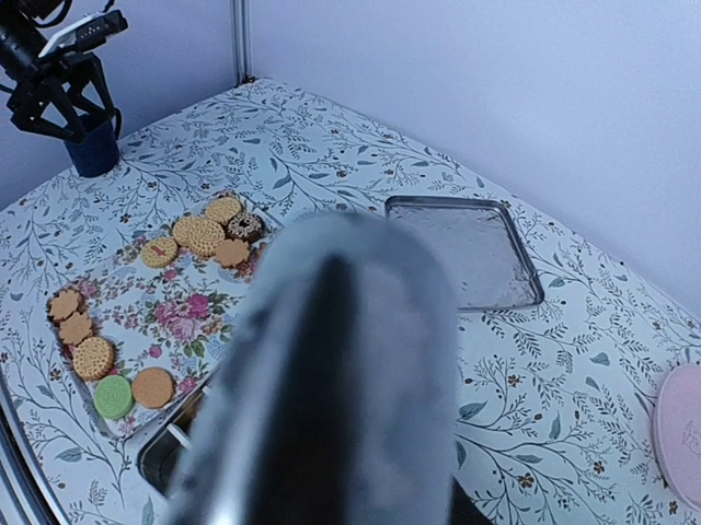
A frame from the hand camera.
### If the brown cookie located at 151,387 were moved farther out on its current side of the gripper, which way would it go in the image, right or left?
left

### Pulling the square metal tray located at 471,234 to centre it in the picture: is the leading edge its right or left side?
left

